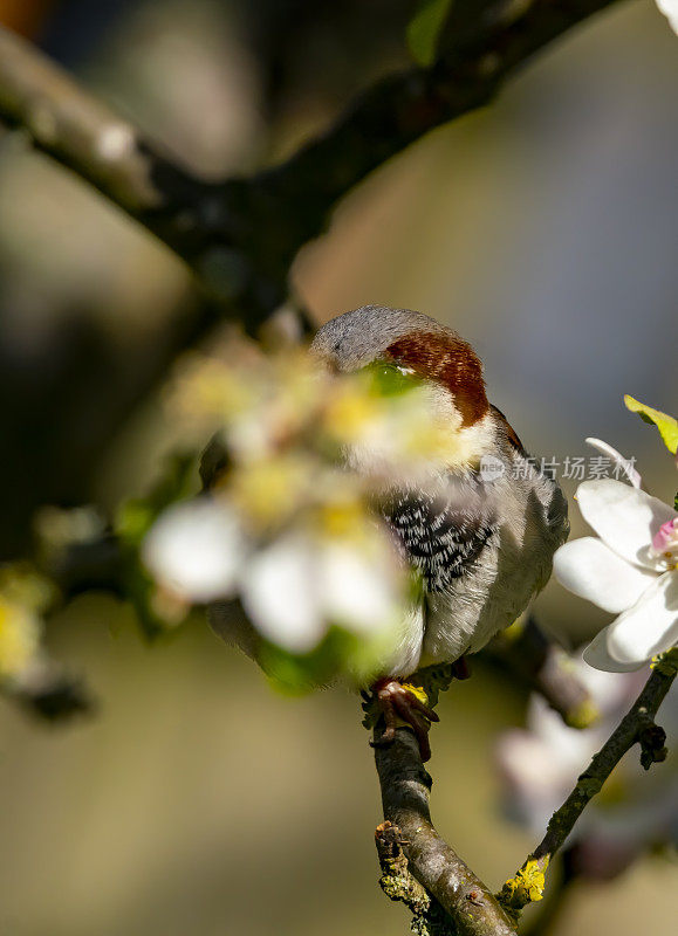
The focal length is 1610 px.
### Find the distance between the bird near (444,513) and the camera. Give it in mm. A rough figure will do. Leave out the unit.
333

### Find the distance between the blossom petal near (285,594) and the camera. Give it in mm. A rough figure will do. Leave out the unit.
254

### Find the distance between the spot at pixel (288,324) and the camera. Give it in mm. A rough figure will do. Leave out the unit.
400

### Find the distance between the spot at pixel (187,219) and the camera. Give it in mm. A rough figure will do. Leave out the unit.
411

### Find the distance between the spot at pixel (450,569) and the camera. Give it in mm. A rough figure will do. Leave out the unit.
338

### Find the distance between the spot at pixel (24,612) and the camera. Give it in mm. A rough figure will do. Leave out the unit.
390

### The spot at pixel (288,324) to the blossom petal near (285,594), how far? Give it in mm. A rough figure will do. Leave out the unit.
156

### In the actual world, the spot at pixel (450,569) is how far from the bird near (444,513)? Give it in mm. A rough figure will do. Leave out the unit.
13

